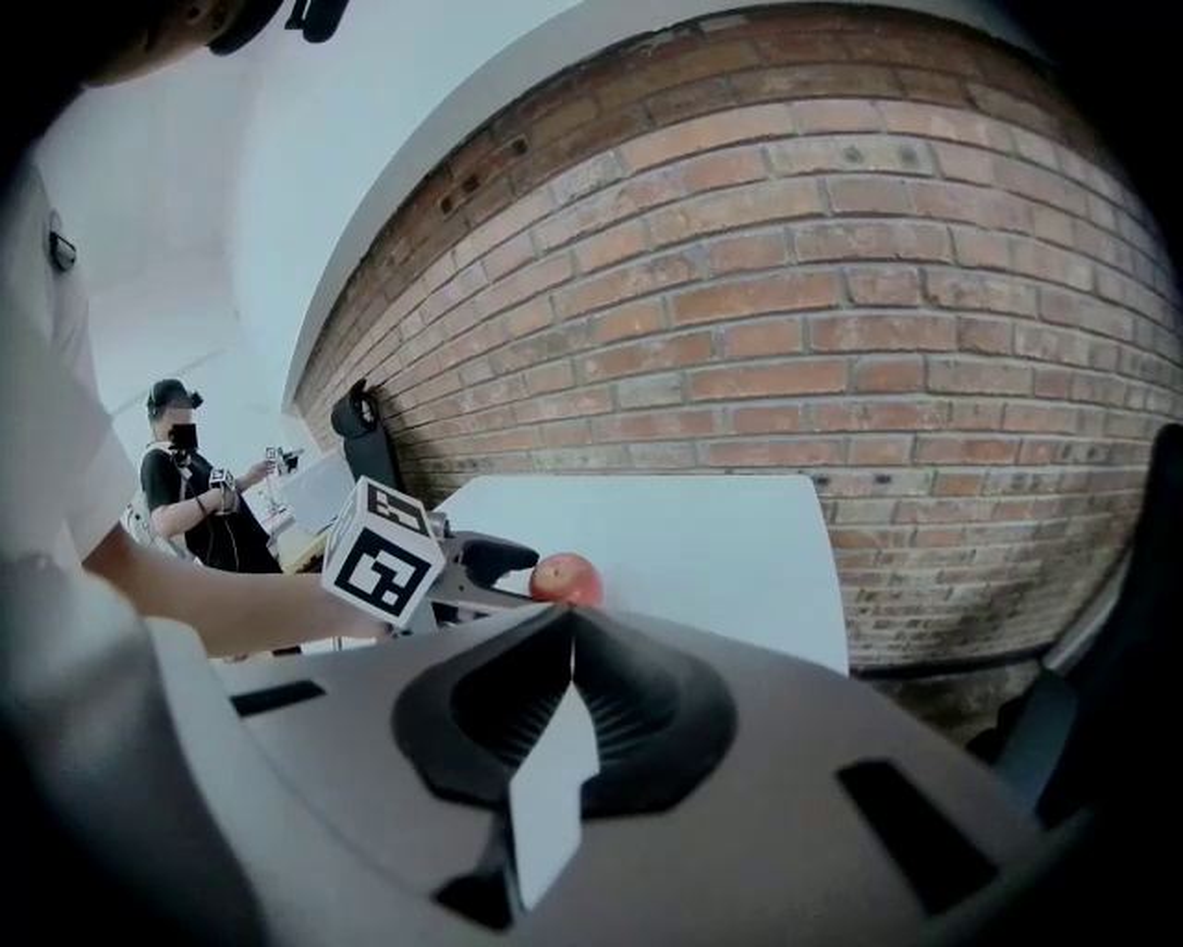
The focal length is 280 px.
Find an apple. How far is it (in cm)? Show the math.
Pixel: (564, 578)
Edge pixels: (531, 578), (599, 578)
Apparent size = 599 − 531 = 68 px
Physical size ≈ 7.0 cm
Depth = focal length × physical size ÷ apparent size = 280 × 7.0 ÷ 68 = 28.8 cm
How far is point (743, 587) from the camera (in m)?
0.272
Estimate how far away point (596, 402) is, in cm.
49.5
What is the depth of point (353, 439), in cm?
84.5
